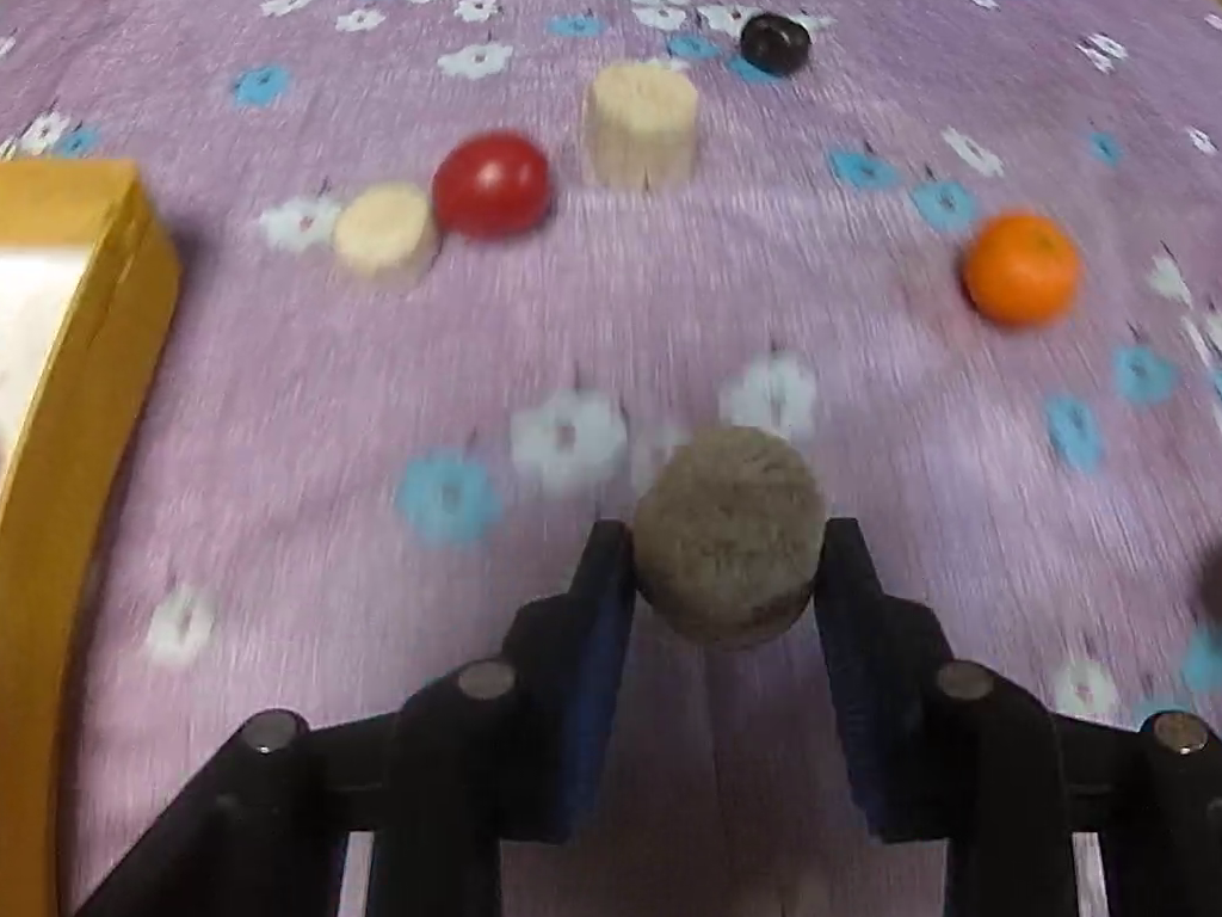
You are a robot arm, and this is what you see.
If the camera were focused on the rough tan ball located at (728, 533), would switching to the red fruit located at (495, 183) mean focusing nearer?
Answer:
No
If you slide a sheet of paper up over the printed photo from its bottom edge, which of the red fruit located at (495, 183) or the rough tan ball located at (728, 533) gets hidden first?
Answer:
The rough tan ball
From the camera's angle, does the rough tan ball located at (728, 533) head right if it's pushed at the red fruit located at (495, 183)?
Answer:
No
